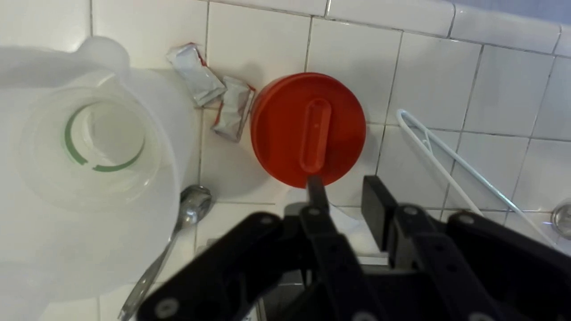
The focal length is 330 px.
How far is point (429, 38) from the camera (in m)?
0.391
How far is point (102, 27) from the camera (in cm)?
32.5
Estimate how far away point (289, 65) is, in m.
0.369
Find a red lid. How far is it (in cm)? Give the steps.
Pixel: (308, 117)
Edges: (251, 137), (365, 122)
Size in the image = √((365 - 251)² + (137 - 122)²) = 115 px
Real size ≈ 11.6 cm
Distance from the camera = focal length × real size / size in the image = 330 × 11.6 / 115 = 33.3 cm
